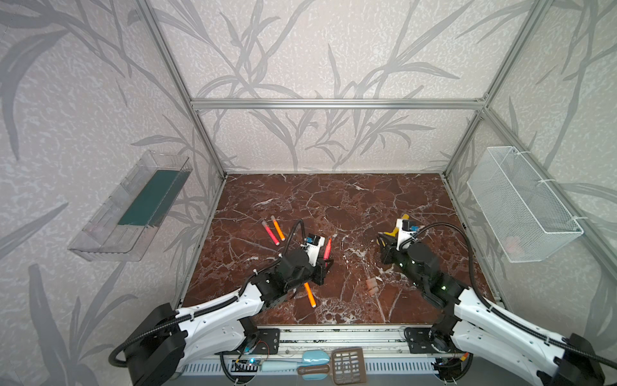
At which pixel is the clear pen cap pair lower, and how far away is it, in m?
(371, 282), 0.871 m
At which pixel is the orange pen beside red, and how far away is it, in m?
(273, 218), 1.053 m
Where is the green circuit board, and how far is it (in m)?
(252, 363), 0.714 m
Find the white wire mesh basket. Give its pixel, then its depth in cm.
(531, 225), 63.5 cm
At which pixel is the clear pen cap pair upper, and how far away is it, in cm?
(370, 283), 87.0 cm
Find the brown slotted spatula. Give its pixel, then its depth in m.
(347, 366), 0.715 m
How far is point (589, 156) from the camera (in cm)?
61.5
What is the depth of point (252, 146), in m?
1.153
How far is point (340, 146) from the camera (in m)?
1.162
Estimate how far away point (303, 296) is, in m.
0.847
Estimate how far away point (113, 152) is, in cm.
64.3
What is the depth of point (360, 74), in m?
0.902
